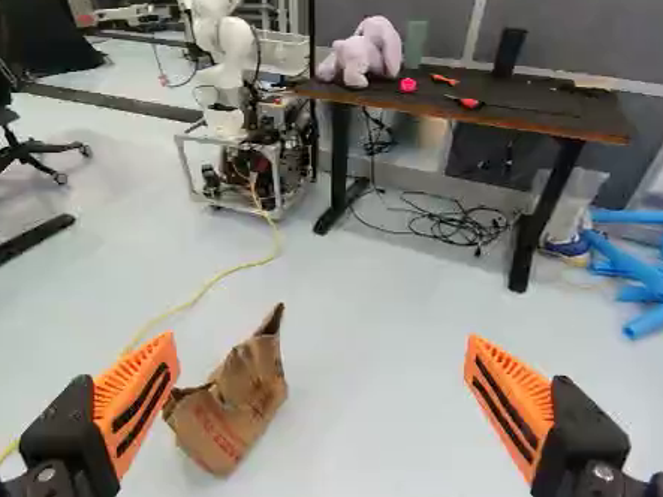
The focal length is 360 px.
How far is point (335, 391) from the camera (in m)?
1.095
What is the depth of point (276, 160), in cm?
151.1
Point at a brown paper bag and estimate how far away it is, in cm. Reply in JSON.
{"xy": [220, 418], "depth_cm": 86.0}
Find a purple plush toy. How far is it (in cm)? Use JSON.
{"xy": [373, 51], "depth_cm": 128.7}
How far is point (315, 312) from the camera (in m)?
1.336
